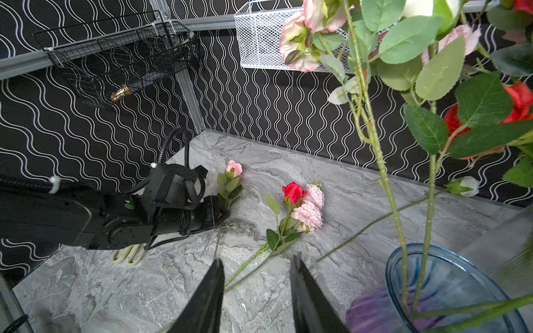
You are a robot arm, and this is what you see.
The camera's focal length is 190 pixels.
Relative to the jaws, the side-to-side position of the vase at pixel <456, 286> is eight inches to the right.
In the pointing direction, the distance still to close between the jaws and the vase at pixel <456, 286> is two inches.
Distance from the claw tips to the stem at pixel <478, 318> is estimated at nine inches.
